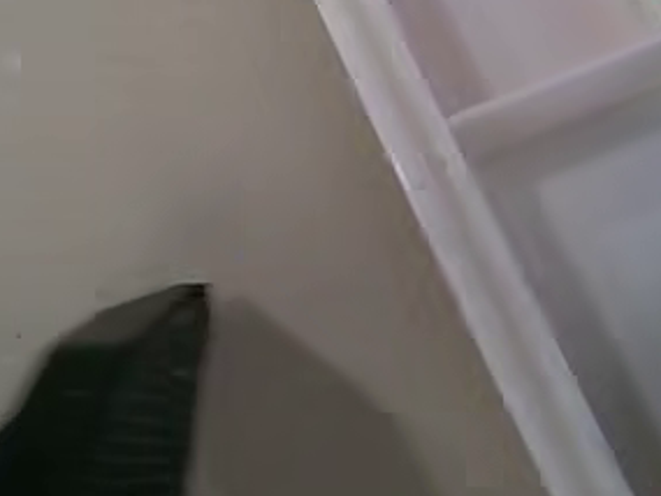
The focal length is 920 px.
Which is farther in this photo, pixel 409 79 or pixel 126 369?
pixel 409 79

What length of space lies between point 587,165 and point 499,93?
1.3 centimetres

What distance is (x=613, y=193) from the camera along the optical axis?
0.10 meters

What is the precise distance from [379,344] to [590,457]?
26mm

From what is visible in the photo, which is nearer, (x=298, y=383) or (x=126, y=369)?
(x=126, y=369)

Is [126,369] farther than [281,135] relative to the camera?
No

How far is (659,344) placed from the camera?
100 millimetres

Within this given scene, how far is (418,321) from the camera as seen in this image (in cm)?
10.3

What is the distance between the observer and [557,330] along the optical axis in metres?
0.10

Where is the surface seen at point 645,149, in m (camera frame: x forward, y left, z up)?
(0.106, -0.037, 0.012)

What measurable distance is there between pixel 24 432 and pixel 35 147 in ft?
0.16

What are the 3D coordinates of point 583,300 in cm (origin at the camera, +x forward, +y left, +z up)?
(10.1, -2.8, -0.6)

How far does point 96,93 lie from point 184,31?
1.3cm

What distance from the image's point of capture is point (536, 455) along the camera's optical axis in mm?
96

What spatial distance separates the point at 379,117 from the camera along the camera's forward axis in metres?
0.11

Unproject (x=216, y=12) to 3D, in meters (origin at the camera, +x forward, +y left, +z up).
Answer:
(0.113, 0.014, 0.029)

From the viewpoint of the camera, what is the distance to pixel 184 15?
0.372ft

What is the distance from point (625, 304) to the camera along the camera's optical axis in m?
0.10

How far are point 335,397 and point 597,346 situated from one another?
0.03m

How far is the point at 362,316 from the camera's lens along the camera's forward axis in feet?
0.34

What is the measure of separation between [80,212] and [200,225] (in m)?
0.01
